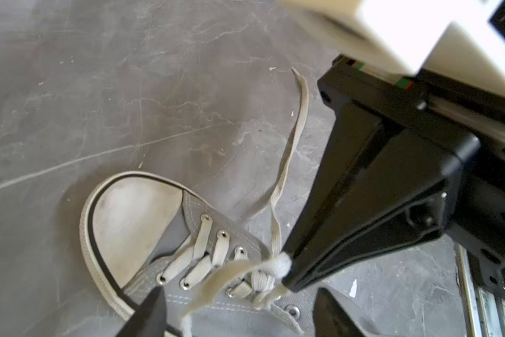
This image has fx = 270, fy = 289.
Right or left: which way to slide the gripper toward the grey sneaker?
left

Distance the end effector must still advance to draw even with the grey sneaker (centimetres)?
7.4

